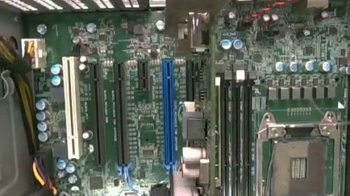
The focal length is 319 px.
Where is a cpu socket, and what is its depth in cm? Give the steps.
Location: (298, 169)
Opposite edges: (256, 164), (339, 164)
Apparent size = 339 - 256 = 83 px
True size ≈ 7.7 cm
Depth = focal length × true size / apparent size = 319 × 7.7 / 83 = 29.6 cm
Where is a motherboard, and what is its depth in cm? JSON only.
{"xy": [136, 140], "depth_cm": 28.1}
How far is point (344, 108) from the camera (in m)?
0.283
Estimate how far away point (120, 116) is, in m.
0.276
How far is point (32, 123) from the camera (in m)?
0.269
